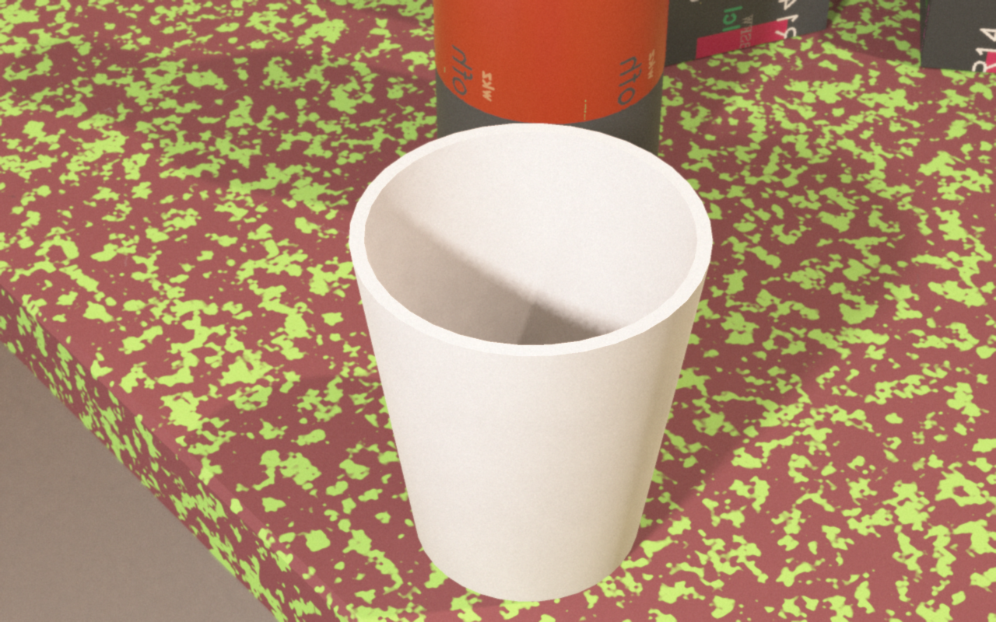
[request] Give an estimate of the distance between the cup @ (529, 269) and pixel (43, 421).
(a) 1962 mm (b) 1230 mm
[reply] (b)
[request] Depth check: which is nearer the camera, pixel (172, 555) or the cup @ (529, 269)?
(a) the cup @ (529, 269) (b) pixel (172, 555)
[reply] (a)
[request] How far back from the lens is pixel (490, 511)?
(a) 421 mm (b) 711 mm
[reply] (a)
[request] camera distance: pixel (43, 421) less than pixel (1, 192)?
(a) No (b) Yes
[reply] (a)
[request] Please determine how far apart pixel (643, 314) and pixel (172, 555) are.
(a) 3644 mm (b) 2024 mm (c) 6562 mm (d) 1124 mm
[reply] (d)
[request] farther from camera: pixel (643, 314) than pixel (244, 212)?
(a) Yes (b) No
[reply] (b)
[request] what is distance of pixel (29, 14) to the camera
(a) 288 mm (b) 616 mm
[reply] (b)
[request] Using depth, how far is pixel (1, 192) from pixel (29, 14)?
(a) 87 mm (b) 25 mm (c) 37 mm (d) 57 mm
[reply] (a)
